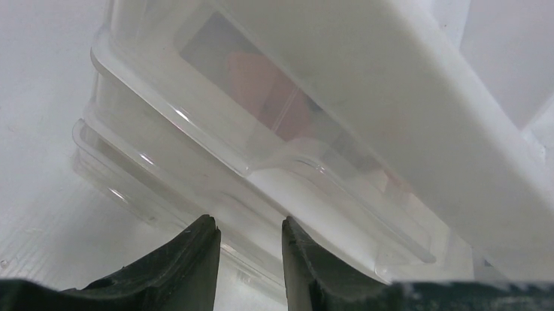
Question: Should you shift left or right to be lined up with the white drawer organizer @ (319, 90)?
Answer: right

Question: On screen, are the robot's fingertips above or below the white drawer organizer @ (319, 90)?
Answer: below

